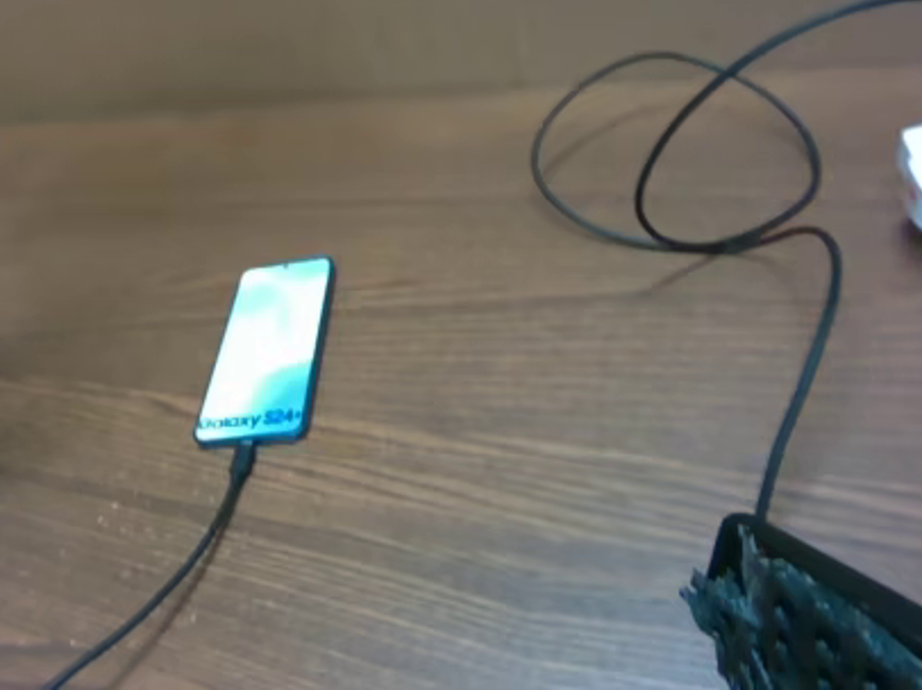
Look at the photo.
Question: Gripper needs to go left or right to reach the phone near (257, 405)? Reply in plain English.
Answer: In the photo, the phone near (257, 405) is found to the left of the gripper.

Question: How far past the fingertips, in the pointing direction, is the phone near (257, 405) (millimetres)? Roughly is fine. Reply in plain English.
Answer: Along where the gripper points, the separation between its tips and the phone near (257, 405) is 320 millimeters.

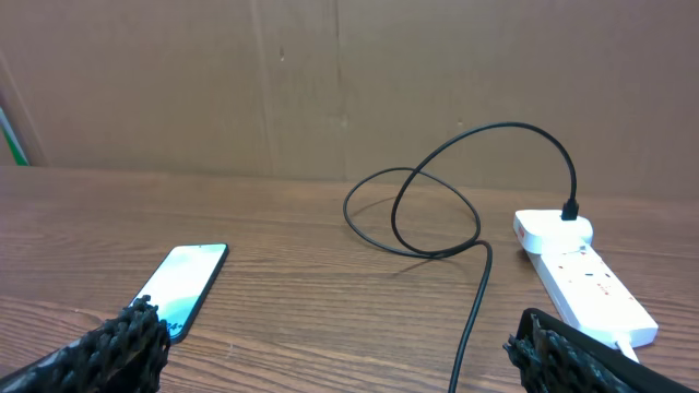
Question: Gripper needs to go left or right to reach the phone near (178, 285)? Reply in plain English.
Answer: In the photo, the phone near (178, 285) is found to the left of the gripper.

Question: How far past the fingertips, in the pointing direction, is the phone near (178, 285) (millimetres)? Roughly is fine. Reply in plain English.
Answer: Along where the gripper points, the separation between its tips and the phone near (178, 285) is 242 millimeters.

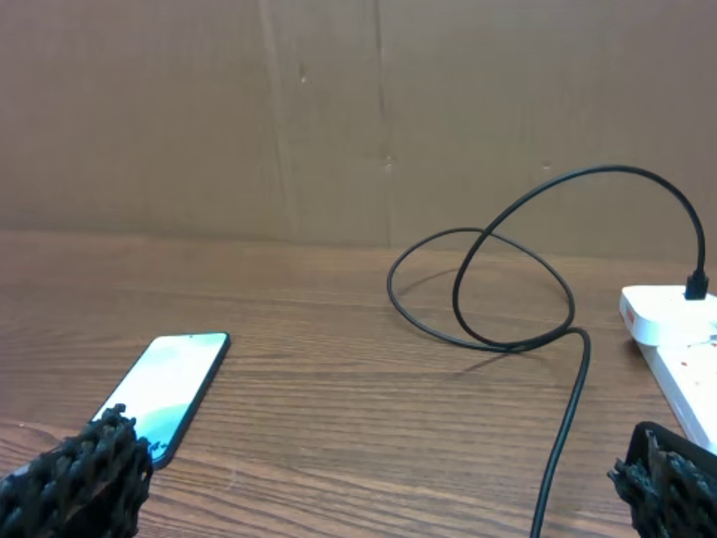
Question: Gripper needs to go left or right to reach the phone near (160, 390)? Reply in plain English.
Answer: In the photo, the phone near (160, 390) is found to the left of the gripper.

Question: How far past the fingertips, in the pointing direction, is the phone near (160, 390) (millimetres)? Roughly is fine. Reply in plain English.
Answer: Along where the gripper points, the separation between its tips and the phone near (160, 390) is 241 millimeters.

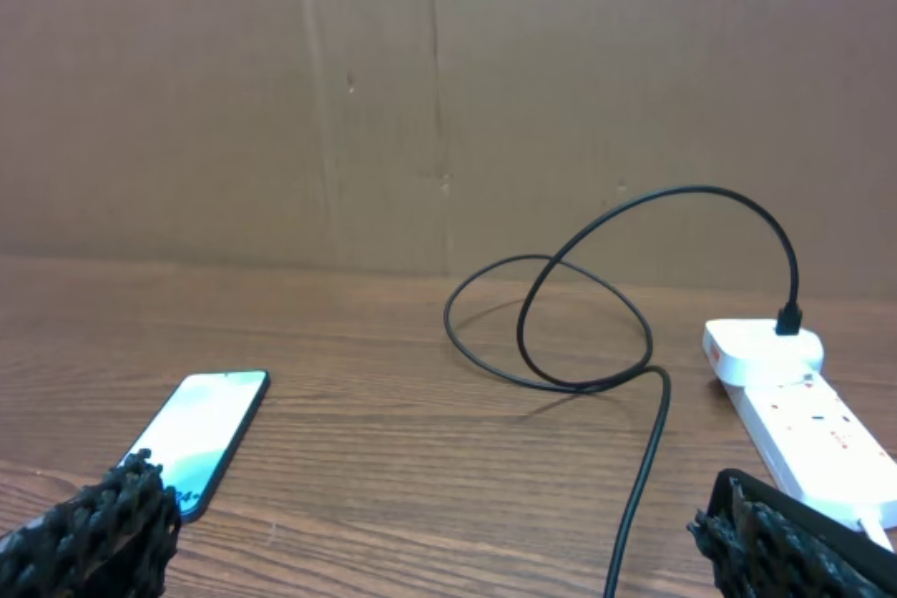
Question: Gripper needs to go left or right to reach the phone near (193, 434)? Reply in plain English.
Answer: In the photo, the phone near (193, 434) is found to the left of the gripper.

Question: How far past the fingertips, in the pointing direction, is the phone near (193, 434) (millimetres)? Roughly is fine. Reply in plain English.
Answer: Along where the gripper points, the separation between its tips and the phone near (193, 434) is 242 millimeters.

